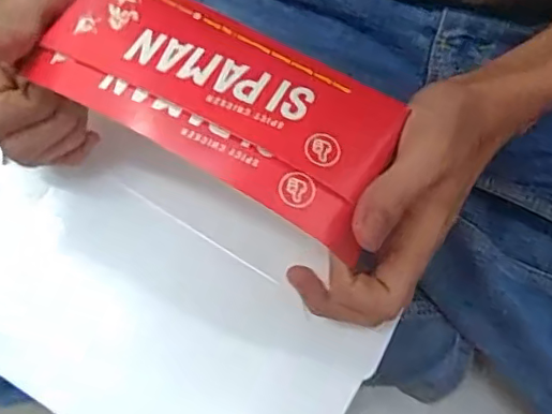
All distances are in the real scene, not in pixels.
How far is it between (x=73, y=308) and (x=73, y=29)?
16.1cm

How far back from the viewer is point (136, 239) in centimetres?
37.9

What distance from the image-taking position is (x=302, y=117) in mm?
281

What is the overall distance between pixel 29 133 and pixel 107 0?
0.265 feet

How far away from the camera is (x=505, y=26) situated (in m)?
0.359

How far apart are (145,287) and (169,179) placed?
67mm

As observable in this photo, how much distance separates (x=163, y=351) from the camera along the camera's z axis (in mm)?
362

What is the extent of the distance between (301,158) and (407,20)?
16.5 centimetres

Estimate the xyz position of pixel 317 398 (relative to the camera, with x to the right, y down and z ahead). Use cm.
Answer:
(2.3, 10.2, 33.4)

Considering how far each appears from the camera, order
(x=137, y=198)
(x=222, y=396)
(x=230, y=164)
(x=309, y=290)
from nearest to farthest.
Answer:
(x=230, y=164), (x=309, y=290), (x=222, y=396), (x=137, y=198)

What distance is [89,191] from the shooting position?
1.263 ft

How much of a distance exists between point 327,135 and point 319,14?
16.0 centimetres

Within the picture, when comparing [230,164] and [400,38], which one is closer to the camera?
[230,164]

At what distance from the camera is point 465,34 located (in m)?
0.368

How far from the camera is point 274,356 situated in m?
0.352

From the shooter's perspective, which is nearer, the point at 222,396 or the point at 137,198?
the point at 222,396

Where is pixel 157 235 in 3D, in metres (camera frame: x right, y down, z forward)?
(-0.071, 0.017, 0.380)

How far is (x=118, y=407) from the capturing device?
35.2 centimetres

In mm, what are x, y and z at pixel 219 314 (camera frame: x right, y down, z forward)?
(-32, 62, 366)

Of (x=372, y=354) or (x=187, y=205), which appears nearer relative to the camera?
(x=372, y=354)

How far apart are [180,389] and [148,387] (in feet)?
0.058

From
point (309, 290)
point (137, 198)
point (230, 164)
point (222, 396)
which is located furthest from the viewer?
point (137, 198)

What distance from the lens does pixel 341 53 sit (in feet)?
1.315
